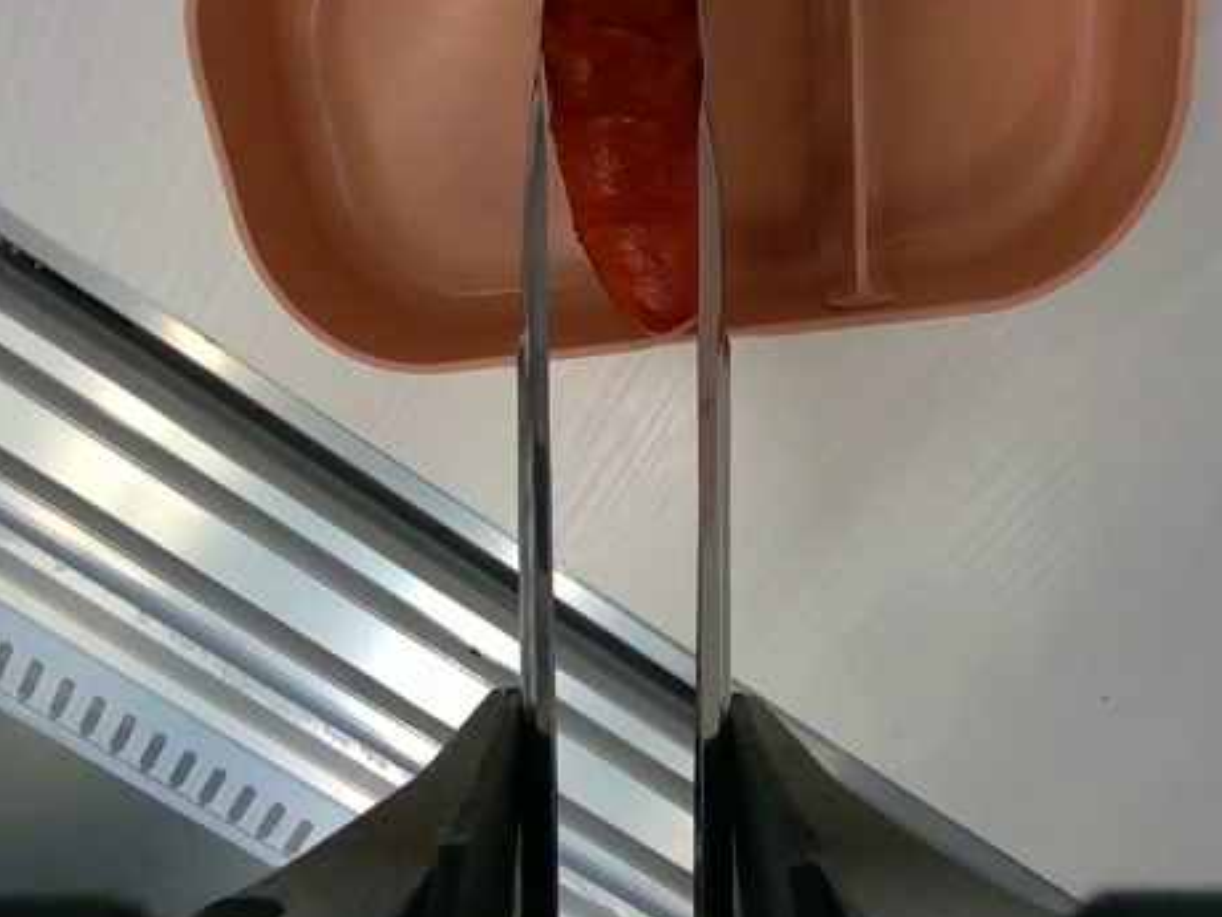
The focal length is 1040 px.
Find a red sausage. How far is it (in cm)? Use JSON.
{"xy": [620, 30], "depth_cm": 17.2}
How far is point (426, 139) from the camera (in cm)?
24.2
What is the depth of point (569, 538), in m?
0.29
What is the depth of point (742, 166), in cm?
23.6
